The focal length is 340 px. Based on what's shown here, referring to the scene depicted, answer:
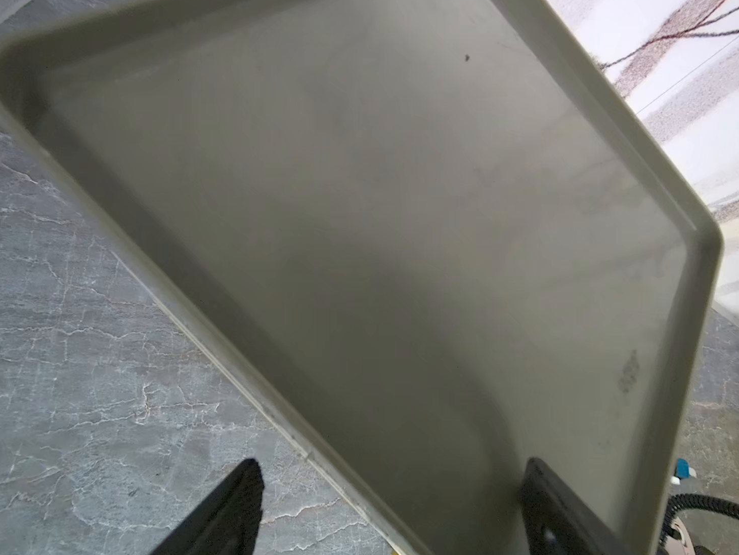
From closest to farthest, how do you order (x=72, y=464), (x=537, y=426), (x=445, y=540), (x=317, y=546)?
1. (x=445, y=540)
2. (x=537, y=426)
3. (x=72, y=464)
4. (x=317, y=546)

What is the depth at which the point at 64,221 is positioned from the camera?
0.25 m

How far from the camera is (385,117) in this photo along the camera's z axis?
11.5cm

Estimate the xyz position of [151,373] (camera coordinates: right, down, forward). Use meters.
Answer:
(-0.152, 0.064, 0.245)

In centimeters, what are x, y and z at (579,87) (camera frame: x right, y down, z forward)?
(10.2, -8.6, 16.0)

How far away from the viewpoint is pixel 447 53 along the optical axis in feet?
0.45

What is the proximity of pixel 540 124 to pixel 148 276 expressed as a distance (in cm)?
15.4

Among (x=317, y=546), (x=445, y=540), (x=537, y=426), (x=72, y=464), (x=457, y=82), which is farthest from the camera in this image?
(x=317, y=546)

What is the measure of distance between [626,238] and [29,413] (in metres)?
0.34

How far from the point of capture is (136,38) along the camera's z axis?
87mm

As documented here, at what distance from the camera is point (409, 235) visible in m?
0.11

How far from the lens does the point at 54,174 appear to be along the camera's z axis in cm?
6.7

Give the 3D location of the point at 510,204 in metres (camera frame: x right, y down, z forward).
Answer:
(0.054, -0.026, 0.126)

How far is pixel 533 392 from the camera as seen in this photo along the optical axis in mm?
105

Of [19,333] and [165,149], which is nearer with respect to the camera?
[165,149]

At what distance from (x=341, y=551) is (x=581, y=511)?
0.803 feet

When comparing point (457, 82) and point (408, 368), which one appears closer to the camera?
point (408, 368)

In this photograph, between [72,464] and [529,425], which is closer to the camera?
[529,425]

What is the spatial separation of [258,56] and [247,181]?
0.04 meters

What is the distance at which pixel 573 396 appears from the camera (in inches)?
4.33

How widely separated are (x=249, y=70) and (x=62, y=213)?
9.48 inches

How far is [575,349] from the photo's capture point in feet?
0.38

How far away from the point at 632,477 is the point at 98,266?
32.3 centimetres
